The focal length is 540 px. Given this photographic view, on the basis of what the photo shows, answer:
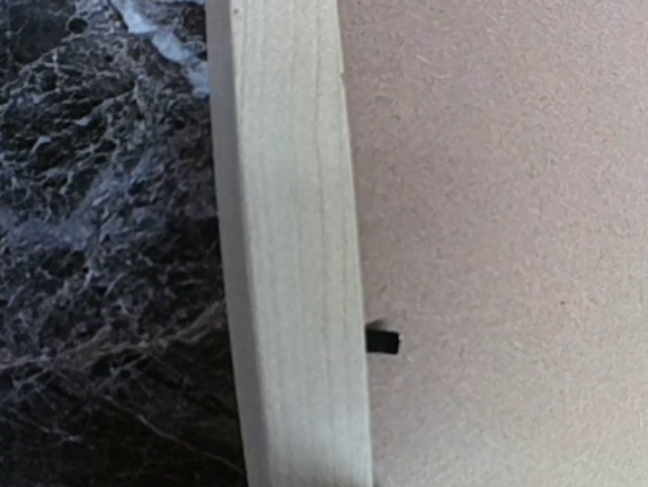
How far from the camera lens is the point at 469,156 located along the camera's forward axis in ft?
0.349

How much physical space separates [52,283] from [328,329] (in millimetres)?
52

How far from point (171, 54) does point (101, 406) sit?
70 mm

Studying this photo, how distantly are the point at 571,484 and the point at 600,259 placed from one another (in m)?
0.056

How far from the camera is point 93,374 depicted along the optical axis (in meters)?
0.094

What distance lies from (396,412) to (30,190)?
8.1 centimetres

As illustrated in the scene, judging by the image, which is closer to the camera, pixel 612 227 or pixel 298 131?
pixel 298 131

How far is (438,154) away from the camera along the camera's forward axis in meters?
0.104

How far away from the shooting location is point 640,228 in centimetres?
12.4

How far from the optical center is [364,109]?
0.322 ft

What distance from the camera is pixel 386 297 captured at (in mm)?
100

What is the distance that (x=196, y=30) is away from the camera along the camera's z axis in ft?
0.327

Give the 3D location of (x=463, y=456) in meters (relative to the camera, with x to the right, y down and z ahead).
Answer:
(0.030, 0.044, 0.105)

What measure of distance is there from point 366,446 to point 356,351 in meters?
0.017

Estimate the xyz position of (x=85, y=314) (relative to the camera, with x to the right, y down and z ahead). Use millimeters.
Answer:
(-45, 13, 94)

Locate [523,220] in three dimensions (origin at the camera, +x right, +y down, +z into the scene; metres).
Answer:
(0.043, -0.005, 0.111)

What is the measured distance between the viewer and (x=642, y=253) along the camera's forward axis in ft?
0.406

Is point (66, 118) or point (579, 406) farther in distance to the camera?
point (579, 406)

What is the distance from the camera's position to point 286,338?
0.081m
